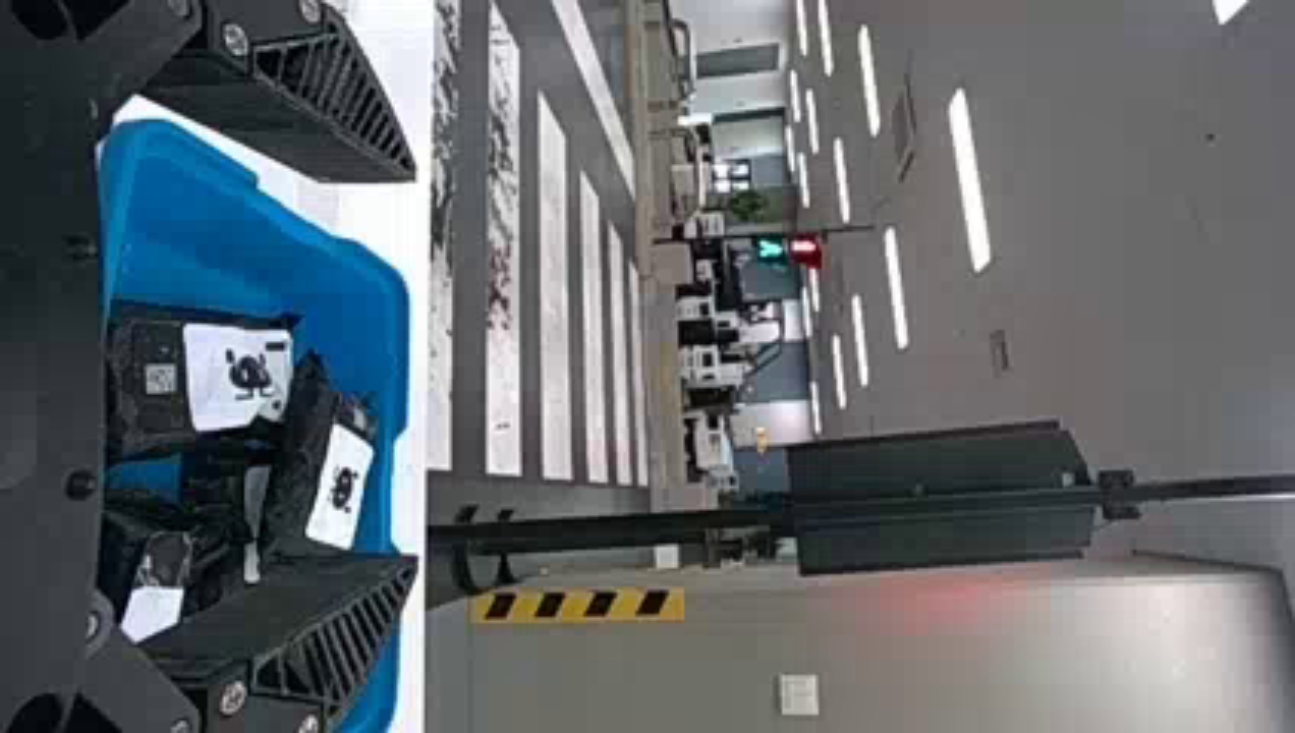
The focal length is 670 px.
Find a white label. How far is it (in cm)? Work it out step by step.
Position in the image: (340, 496)
Endpoints: (327, 541), (355, 435)
Size in pixels = √((355 − 327)² + (541 − 435)²) = 110 px
Real size ≈ 6.5 cm
Depth = focal length × real size / size in pixels = 670 × 6.5 / 110 = 39.6 cm
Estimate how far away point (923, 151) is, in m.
5.525
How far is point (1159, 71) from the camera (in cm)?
256.9
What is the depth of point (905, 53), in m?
5.818
